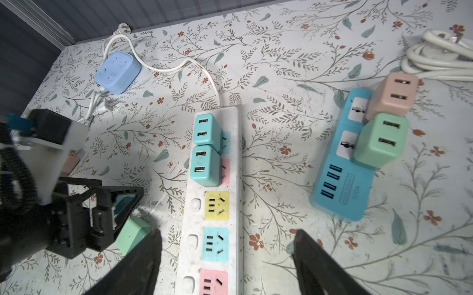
(1) Scanning sideways across the image, starting from which edge, left or right, would the green charger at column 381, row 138 turn up later?
Solution: Left.
(2) If a cover slid in from the right edge of the image, would the green charger be hidden after or before the power strip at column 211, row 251?
Solution: Before.
